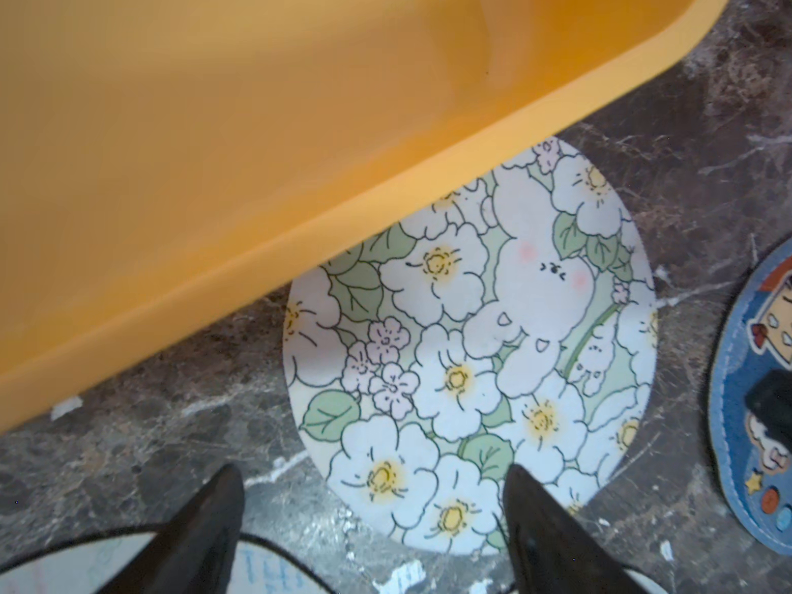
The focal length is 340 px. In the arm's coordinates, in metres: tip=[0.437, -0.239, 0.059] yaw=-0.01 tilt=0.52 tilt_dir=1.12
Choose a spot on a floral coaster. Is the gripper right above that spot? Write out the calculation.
Floral coaster: pixel (471, 334)
Going straight down, the gripper lands at: (347, 417)
Gap right in the picture ≈ 0.055 m
Gap up in the picture ≈ 0.031 m
Picture right, in the arm's axes = (cos(yaw), sin(yaw)) = (cos(-0.01), sin(-0.01)) = (1.000, -0.010)
Picture up, in the arm's axes = (-sin(yaw), cos(yaw)) = (0.010, 1.000)
Move = gap right · picture right + gap up · picture up = 0.055 · (1.000, -0.010) + 0.031 · (0.010, 1.000) = (0.055, 0.030) m
Target = tip + move = (0.437, -0.239) + (0.055, 0.030) = (0.492, -0.209) m
Distance to move = √(0.055² + 0.030²) = 0.063 m
Lined up (within 0.02 m)? 0.063 ≥ 0.02, so no
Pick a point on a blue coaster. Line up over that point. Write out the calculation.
Blue coaster: pixel (776, 334)
Going straight down, the gripper lands at: (347, 417)
Gap right in the picture ≈ 0.238 m
Gap up in the picture ≈ 0.024 m
Picture right, in the arm's axes = (cos(yaw), sin(yaw)) = (cos(-0.01), sin(-0.01)) = (1.000, -0.010)
Picture up, in the arm's axes = (-sin(yaw), cos(yaw)) = (0.010, 1.000)
Move = gap right · picture right + gap up · picture up = 0.238 · (1.000, -0.010) + 0.024 · (0.010, 1.000) = (0.238, 0.022) m
Target = tip + move = (0.437, -0.239) + (0.238, 0.022) = (0.675, -0.217) m
Distance to move = √(0.238² + 0.022²) = 0.239 m
Lined up to begin with (within 0.02 m)? 0.239 ≥ 0.02, so no
